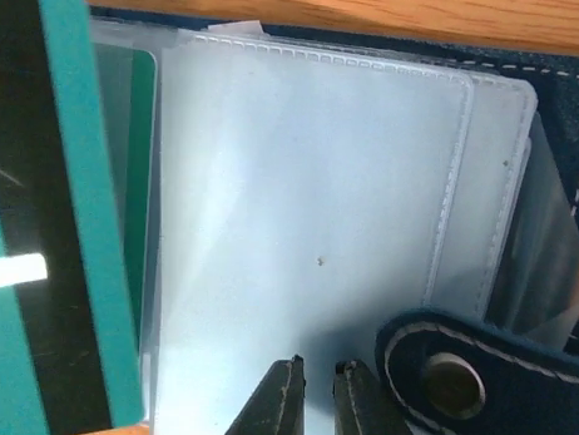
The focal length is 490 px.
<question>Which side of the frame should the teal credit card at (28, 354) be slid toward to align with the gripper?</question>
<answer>Right.</answer>
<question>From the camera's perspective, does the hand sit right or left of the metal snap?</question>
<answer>Left.</answer>
